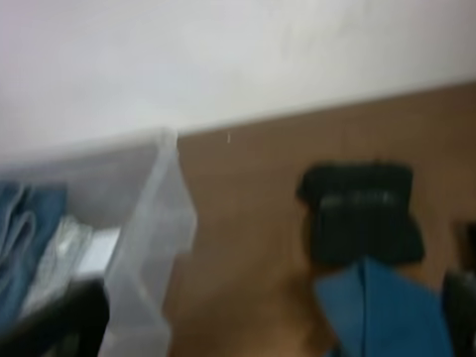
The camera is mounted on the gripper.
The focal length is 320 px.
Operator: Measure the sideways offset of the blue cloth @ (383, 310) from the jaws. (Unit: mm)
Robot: 93 mm right, more or less.
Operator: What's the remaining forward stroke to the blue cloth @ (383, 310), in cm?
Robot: Roughly 10.7 cm.
